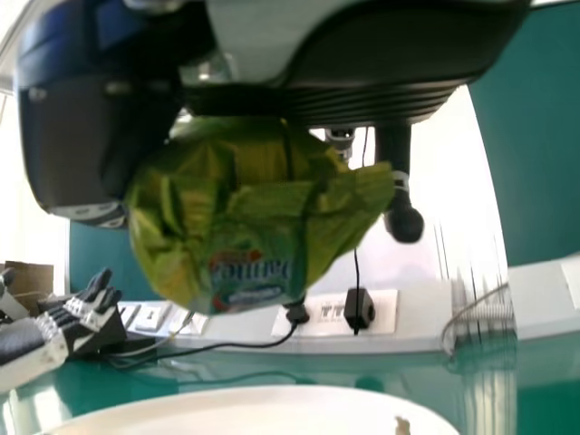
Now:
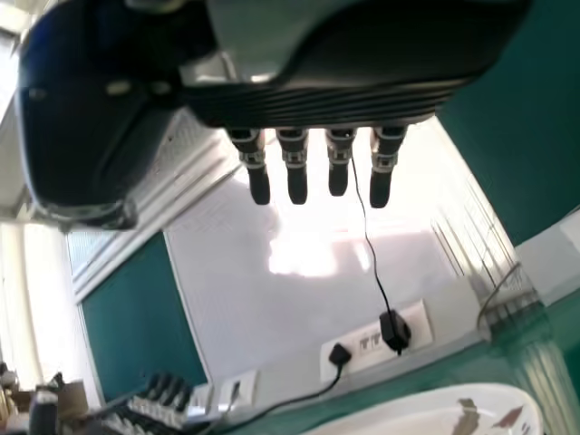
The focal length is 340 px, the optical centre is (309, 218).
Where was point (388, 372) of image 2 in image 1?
[339, 346]
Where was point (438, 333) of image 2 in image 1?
[401, 326]
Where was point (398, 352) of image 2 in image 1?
[354, 332]
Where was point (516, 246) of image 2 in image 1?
[510, 267]
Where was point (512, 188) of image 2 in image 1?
[527, 206]
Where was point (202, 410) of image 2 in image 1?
[153, 325]
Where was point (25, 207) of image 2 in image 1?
hidden
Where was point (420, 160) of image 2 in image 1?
[443, 146]
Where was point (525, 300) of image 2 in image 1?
[499, 323]
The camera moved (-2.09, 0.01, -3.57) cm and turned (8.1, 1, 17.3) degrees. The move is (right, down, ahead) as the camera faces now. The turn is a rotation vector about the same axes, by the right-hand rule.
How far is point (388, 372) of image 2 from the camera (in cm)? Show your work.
In image 1: (339, 346)
Lens distortion: too large to triangulate
Depth by eye ~ 53.3 cm
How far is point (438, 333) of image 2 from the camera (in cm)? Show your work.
In image 1: (401, 326)
Lens distortion: too large to triangulate
Depth by eye ~ 51.4 cm
